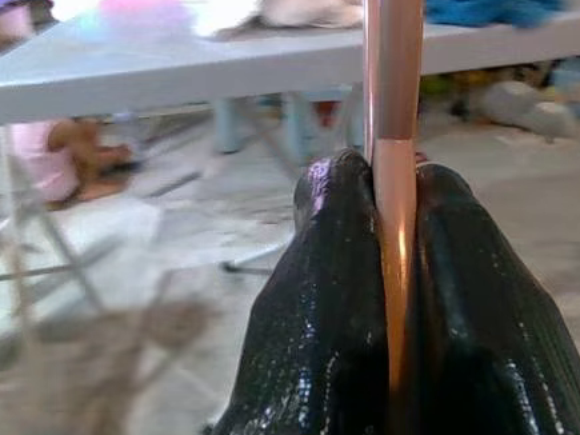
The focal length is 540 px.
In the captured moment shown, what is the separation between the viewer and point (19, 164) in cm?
107.0

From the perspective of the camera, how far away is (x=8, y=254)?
103.5 centimetres

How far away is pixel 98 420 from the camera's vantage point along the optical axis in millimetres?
1131

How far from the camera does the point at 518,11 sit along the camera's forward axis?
50.5cm

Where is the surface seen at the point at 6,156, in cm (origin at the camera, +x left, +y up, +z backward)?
(51.4, 11.3, -103.2)

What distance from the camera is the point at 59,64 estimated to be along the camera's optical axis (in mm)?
580

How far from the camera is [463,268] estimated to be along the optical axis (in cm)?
6.3

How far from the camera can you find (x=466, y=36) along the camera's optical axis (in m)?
0.52

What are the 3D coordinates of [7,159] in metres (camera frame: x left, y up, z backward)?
(0.513, 0.108, -1.035)

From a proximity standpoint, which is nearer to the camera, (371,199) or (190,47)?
(371,199)

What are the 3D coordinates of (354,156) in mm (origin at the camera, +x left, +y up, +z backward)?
(-10, 10, -84)

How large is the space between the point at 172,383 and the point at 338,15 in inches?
34.54

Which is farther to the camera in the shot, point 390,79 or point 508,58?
point 508,58

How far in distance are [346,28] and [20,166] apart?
778 mm

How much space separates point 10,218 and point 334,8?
0.76 m

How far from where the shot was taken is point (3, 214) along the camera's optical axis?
1038 millimetres

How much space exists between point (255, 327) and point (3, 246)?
1.08m

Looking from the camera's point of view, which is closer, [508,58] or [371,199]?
[371,199]

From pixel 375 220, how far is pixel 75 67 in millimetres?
563

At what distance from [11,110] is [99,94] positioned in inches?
3.62

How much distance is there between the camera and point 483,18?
1.682ft
